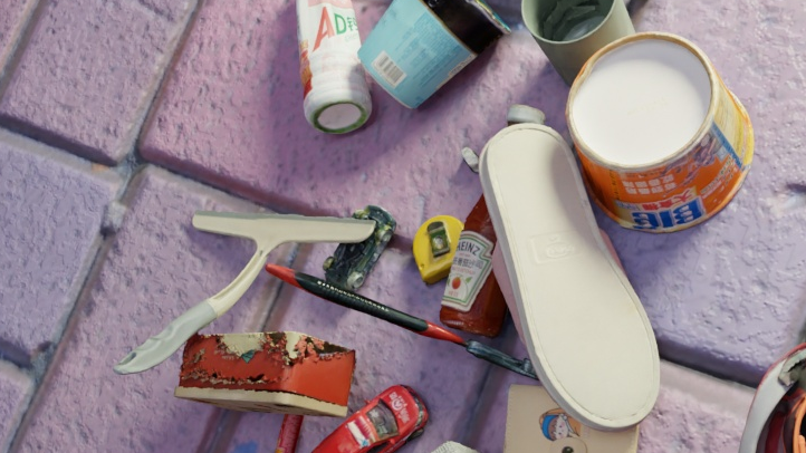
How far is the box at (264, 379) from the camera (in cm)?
95.0
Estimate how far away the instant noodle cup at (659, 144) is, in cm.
85.6
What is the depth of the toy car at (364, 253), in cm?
99.0
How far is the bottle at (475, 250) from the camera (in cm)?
91.1
